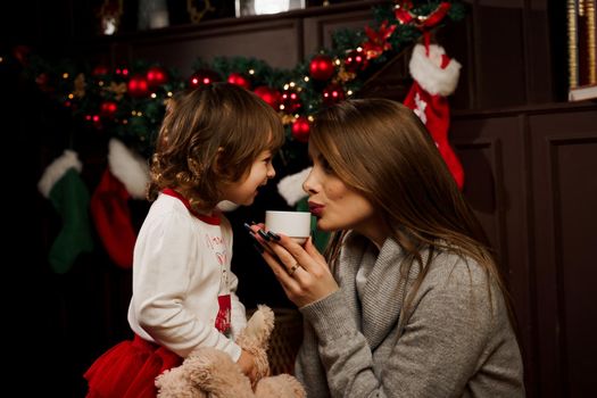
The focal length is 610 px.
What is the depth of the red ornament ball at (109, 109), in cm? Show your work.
Edges: (100, 108), (118, 108)
Real size: about 8.4 cm
Apparent size = 118 - 100 = 18 px
Distance = focal length * real size / apparent size = 610 * 8.4 / 18 = 284.7 cm
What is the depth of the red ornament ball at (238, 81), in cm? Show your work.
Edges: (228, 76), (250, 84)
Real size: about 10.3 cm
Apparent size = sqrt((250 - 228)^2 + (84 - 76)^2) = 23 px
Distance = focal length * real size / apparent size = 610 * 10.3 / 23 = 273.2 cm
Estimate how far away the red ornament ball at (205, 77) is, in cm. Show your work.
Edges: (189, 82), (220, 77)
Real size: about 13.4 cm
Apparent size = sqrt((220 - 189)^2 + (82 - 77)^2) = 31 px
Distance = focal length * real size / apparent size = 610 * 13.4 / 31 = 263.7 cm
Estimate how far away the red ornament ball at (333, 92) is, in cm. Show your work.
Edges: (322, 95), (346, 95)
Real size: about 10.1 cm
Apparent size = 346 - 322 = 24 px
Distance = focal length * real size / apparent size = 610 * 10.1 / 24 = 256.7 cm
